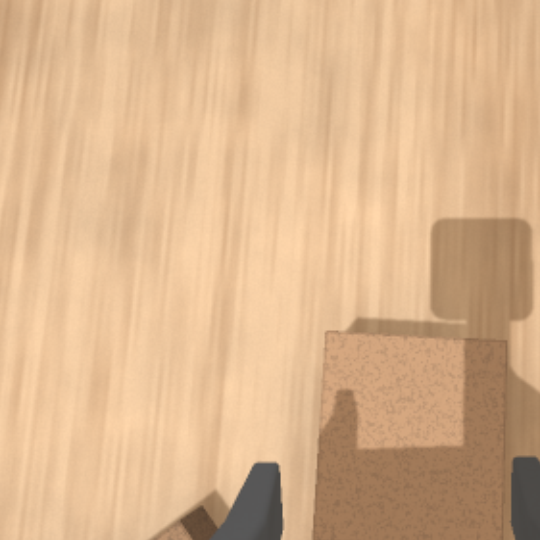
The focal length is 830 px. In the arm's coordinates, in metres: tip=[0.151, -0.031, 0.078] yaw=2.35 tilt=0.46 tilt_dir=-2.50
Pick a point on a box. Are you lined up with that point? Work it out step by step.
Box: at (412, 441)
Going straight down, the gripper lands at: (373, 462)
Gap right in the picture ~ 0.012 m
Gap up in the picture ~ 0.006 m
Picture right, in the arm's axes = (cos(yaw), sin(yaw)) = (cos(2.35), sin(2.35)) = (-0.703, 0.711)
Picture up, in the arm's axes = (-sin(yaw), cos(yaw)) = (-0.711, -0.703)
Move = gap right * picture right + gap up * picture up = 0.012 * (-0.703, 0.711) + 0.006 * (-0.711, -0.703) = (-0.013, 0.004) m
New position = tip + move = (0.151, -0.031) + (-0.013, 0.004) = (0.138, -0.027) m
Distance to move = sqrt((-0.013)**2 + 0.004**2) = 0.014 m
Lined up (within 0.02 m)? 0.014 < 0.02, so yes
